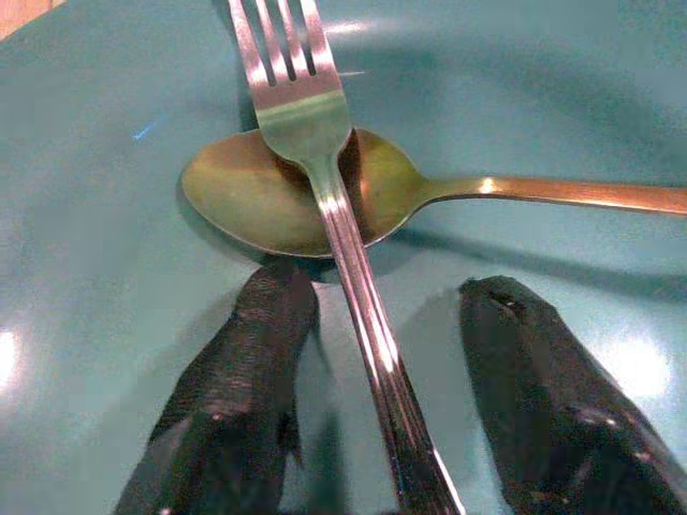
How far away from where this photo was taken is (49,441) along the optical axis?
0.093 m

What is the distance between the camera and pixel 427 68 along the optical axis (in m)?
0.120

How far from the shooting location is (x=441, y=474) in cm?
8.1

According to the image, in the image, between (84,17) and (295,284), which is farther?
(84,17)

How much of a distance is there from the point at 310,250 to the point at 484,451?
0.194 feet

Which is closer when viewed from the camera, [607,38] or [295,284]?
[295,284]

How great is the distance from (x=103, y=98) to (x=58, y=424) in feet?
0.262

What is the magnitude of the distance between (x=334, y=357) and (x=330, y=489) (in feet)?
0.088

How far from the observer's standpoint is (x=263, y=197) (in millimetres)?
114

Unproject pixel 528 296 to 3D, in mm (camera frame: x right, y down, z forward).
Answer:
(35, 7, 83)

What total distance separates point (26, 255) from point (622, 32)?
156mm

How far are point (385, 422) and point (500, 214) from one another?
61 mm

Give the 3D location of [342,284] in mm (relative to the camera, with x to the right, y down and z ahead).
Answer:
(0, 6, 104)

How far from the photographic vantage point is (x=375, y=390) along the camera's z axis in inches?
3.58

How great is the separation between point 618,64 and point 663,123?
19 mm

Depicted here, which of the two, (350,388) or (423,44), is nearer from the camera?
(350,388)

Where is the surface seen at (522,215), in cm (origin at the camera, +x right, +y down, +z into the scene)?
(4.6, -1.1, 11.3)

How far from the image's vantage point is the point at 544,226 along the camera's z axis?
0.111m

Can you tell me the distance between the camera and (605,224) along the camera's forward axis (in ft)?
0.354

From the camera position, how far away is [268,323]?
7.4cm

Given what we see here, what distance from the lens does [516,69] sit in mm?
118
